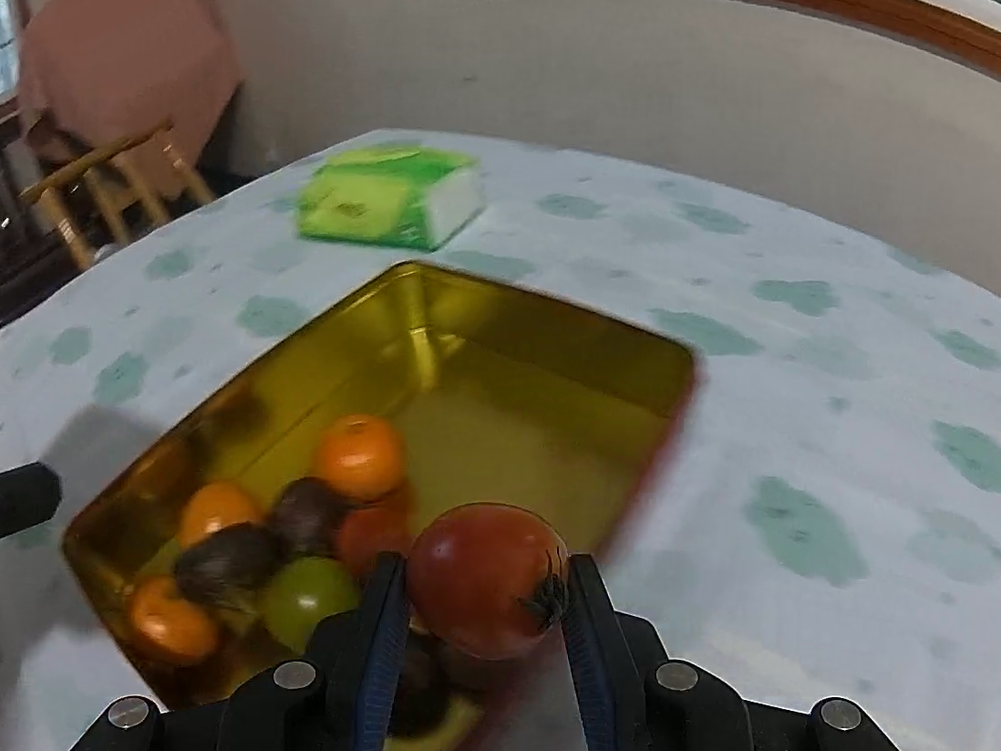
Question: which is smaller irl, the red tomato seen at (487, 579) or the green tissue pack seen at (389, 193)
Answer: the red tomato

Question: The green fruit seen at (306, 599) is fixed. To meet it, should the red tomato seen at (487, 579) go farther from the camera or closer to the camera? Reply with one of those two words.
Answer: farther

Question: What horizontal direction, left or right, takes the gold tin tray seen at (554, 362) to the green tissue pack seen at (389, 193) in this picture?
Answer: left

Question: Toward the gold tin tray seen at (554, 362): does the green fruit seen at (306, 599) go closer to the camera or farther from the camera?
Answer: farther

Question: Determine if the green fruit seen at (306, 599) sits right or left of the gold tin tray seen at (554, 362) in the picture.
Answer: left

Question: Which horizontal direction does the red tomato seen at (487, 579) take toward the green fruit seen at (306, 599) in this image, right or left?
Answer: left

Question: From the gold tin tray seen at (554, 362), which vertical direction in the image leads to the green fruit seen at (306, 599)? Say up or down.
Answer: down

